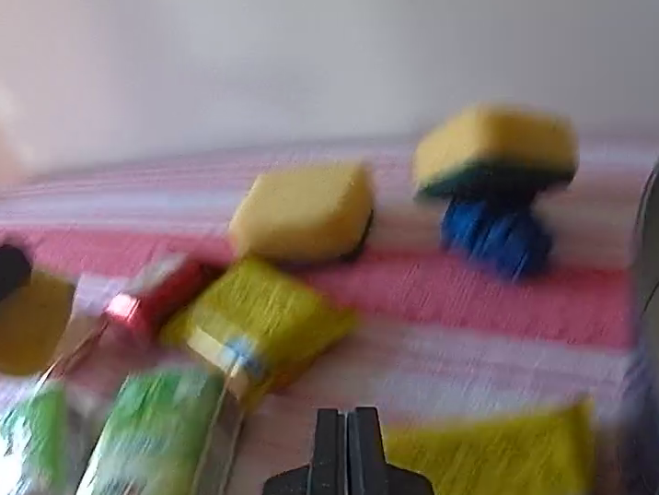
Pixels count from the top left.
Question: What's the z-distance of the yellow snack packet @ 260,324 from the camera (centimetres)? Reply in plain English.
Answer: In this image, the depth of the yellow snack packet @ 260,324 is roughly 24 centimetres.

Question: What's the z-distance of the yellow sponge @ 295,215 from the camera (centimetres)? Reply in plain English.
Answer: In this image, the depth of the yellow sponge @ 295,215 is roughly 27 centimetres.

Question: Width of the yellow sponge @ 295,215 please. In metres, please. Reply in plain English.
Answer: Edge to edge, the yellow sponge @ 295,215 spans 0.07 metres.

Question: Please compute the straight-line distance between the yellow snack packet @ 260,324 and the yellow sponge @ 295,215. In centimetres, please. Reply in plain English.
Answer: Straight-line distance, the yellow snack packet @ 260,324 to the yellow sponge @ 295,215: 6 centimetres.

